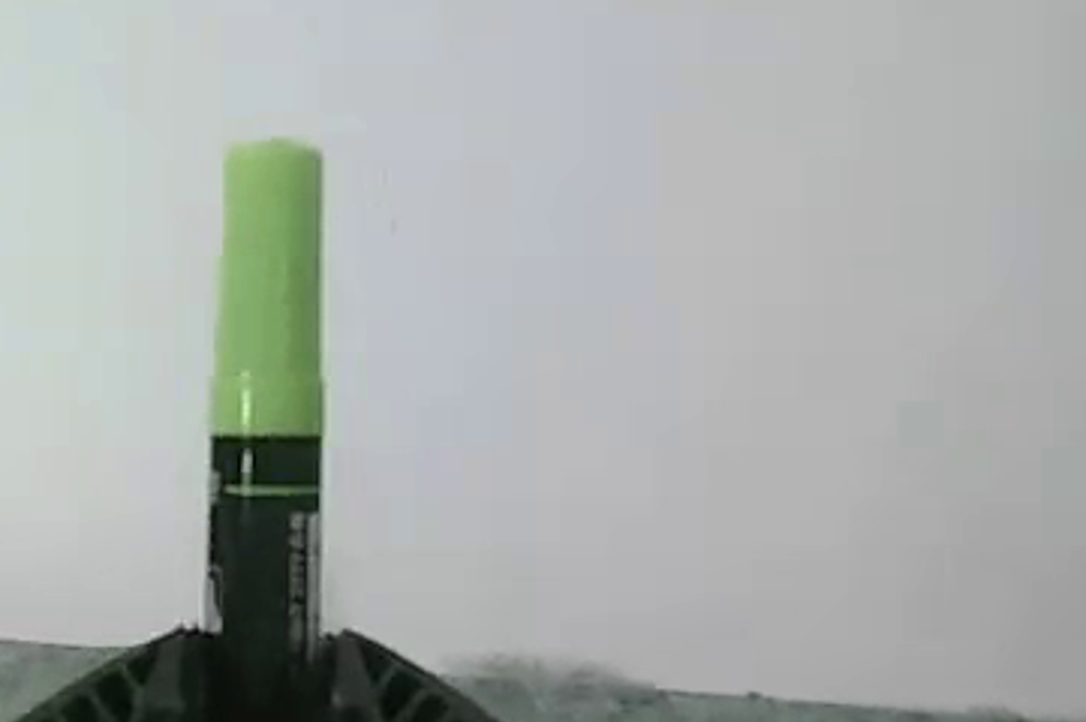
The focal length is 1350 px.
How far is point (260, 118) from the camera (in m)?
0.420
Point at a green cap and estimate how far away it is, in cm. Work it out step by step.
Pixel: (269, 386)
Endpoints: (269, 142), (269, 434)
Size in the image = 434 - 142 = 292 px
Physical size ≈ 2.9 cm
Distance = focal length × physical size / size in the image = 1350 × 2.9 / 292 = 13.4 cm
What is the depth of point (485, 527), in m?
0.482
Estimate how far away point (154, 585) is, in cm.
55.0
